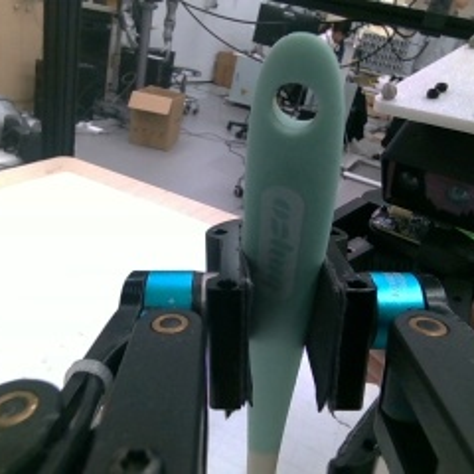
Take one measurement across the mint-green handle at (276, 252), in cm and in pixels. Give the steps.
Physical size ≈ 1.6 cm
Edges: (243, 250), (321, 255)
Apparent size = sqrt((321 - 243)^2 + (255 - 250)^2) = 78 px
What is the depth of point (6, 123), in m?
2.253
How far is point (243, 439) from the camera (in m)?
0.294
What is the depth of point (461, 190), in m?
0.155
